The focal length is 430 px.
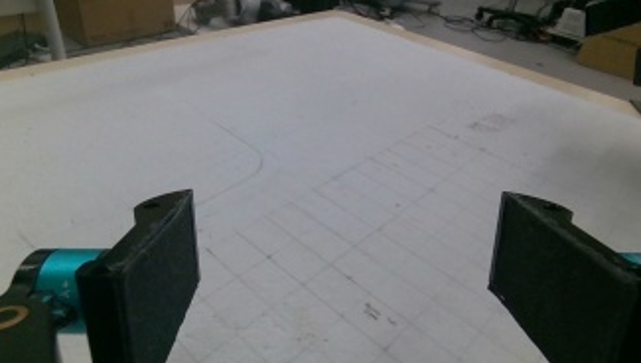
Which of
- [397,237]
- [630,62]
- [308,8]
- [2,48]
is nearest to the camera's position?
[397,237]

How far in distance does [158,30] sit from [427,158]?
7.952 ft

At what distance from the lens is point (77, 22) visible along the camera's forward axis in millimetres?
2065

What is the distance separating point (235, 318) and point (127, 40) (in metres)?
2.434

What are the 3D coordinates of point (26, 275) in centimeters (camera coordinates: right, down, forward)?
(-5.3, 1.7, 7.4)

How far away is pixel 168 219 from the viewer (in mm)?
86

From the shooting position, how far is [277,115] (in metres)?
0.339

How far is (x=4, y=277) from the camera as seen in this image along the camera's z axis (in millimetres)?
182

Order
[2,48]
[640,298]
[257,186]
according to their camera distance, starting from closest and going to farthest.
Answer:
1. [640,298]
2. [257,186]
3. [2,48]

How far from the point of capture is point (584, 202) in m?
0.288

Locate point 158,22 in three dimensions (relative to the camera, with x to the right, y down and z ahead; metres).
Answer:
(-0.894, -0.875, 2.353)

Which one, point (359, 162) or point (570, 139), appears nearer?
point (359, 162)

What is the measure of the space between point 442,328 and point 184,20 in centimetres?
266.2

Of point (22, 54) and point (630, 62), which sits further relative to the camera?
point (630, 62)

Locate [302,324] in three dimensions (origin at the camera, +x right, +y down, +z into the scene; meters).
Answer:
(-0.008, 0.062, 0.182)

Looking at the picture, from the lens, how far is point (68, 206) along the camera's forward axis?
8.86 inches

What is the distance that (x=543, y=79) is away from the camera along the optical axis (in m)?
0.491

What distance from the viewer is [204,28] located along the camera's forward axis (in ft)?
7.953

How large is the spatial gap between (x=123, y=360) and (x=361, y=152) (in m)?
0.252

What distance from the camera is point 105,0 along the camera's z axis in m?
2.088

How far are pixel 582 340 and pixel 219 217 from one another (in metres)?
0.187

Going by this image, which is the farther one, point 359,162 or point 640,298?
point 359,162

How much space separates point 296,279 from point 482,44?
3.033 meters
